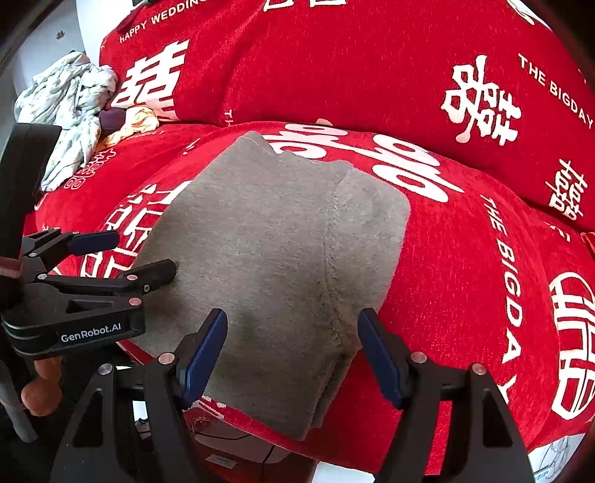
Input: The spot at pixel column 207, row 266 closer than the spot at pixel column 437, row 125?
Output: yep
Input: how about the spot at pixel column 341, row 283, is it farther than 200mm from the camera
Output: nope
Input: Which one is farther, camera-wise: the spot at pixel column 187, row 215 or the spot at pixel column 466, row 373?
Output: spot at pixel column 187, row 215
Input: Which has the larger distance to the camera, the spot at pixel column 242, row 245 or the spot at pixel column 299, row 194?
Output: spot at pixel column 299, row 194
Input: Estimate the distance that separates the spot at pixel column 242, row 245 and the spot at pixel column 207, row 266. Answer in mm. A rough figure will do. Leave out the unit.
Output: 32
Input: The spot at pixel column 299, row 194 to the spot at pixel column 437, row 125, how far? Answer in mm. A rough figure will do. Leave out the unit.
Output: 358
